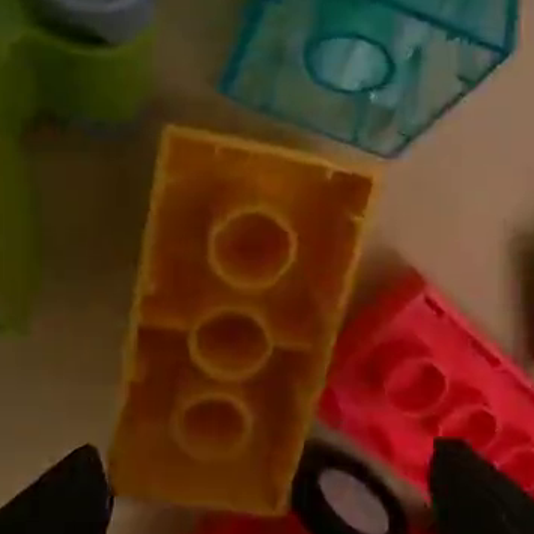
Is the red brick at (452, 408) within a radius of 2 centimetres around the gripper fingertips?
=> no
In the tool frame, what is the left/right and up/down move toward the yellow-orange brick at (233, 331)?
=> left by 6 millimetres; up by 20 millimetres
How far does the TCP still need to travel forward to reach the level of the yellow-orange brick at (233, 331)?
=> ~11 millimetres
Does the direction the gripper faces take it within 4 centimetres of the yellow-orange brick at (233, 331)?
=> yes
